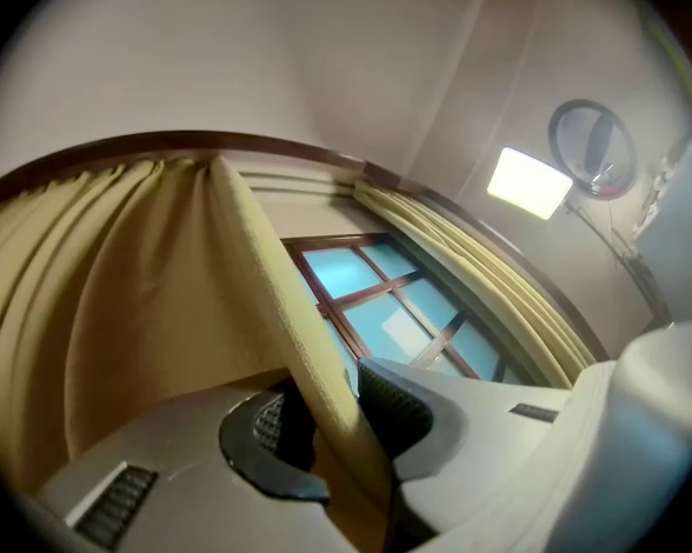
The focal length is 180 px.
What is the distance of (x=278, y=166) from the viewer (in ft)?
2.453

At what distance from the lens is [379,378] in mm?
81

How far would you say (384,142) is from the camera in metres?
1.373

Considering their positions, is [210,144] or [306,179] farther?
[306,179]

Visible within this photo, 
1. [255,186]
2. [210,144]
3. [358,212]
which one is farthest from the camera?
[358,212]

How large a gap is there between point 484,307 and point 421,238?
0.416 m

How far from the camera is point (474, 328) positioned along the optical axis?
65.1cm

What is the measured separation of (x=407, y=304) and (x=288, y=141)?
0.783m

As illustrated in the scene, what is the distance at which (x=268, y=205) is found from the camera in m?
0.769

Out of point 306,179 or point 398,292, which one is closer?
point 398,292

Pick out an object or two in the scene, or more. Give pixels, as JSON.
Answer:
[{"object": "lit panel", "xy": [531, 184]}, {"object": "round mirror", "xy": [593, 148]}]

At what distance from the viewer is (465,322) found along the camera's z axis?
0.658 metres

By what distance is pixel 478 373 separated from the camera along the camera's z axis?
0.476m

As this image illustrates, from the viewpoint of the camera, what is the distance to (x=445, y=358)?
1.601ft

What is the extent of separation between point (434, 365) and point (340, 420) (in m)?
0.503

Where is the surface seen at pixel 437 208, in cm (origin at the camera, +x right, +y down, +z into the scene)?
(62.9, -46.2, 109.8)

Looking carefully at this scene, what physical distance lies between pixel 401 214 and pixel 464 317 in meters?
0.571

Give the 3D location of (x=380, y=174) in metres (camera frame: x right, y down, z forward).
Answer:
(0.198, -0.574, 0.907)
